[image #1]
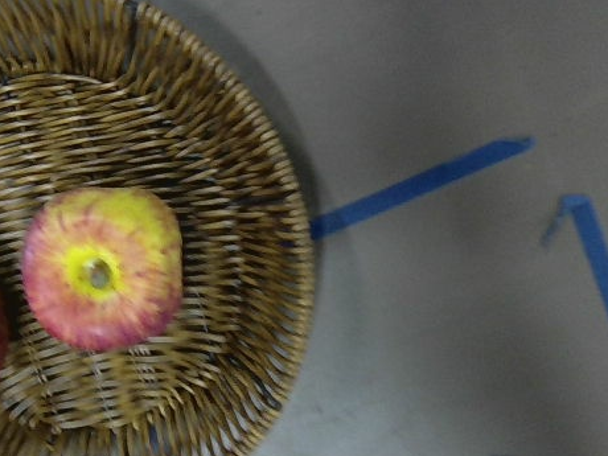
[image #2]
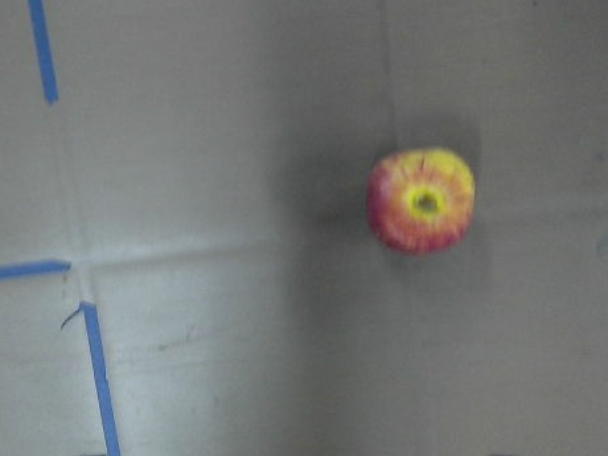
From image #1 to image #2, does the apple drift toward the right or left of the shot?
right

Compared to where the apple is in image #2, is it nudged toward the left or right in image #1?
left

